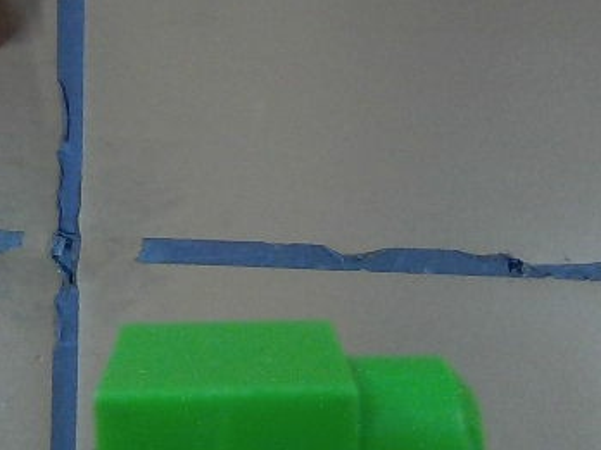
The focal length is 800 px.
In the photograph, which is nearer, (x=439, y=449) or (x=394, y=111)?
(x=439, y=449)

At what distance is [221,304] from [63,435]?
0.276 ft

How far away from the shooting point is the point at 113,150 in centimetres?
30.4

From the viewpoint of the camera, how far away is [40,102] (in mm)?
298

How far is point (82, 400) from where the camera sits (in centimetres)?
31.8

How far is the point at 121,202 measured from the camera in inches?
12.11

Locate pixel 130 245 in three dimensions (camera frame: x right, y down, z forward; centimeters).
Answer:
(-6.7, 0.8, 31.1)

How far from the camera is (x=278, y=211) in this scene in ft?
1.035

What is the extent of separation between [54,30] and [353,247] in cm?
14.3

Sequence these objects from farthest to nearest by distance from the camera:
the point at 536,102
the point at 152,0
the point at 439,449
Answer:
1. the point at 536,102
2. the point at 152,0
3. the point at 439,449

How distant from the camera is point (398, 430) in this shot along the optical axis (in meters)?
0.139

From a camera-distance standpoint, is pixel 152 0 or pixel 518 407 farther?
pixel 518 407

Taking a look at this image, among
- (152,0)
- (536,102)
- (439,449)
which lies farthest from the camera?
(536,102)

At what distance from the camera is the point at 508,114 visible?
1.049ft

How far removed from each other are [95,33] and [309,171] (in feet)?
0.320

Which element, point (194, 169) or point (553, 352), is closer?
point (194, 169)

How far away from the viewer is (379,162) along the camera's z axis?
12.47 inches

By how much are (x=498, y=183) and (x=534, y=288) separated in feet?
0.150

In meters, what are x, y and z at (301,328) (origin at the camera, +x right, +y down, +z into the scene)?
(0.000, 0.020, 0.156)

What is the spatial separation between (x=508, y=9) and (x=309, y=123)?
0.284 feet

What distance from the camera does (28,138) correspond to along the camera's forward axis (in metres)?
0.299

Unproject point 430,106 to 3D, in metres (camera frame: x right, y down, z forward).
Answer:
(0.050, -0.046, 0.315)

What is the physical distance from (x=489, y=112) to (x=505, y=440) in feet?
0.442
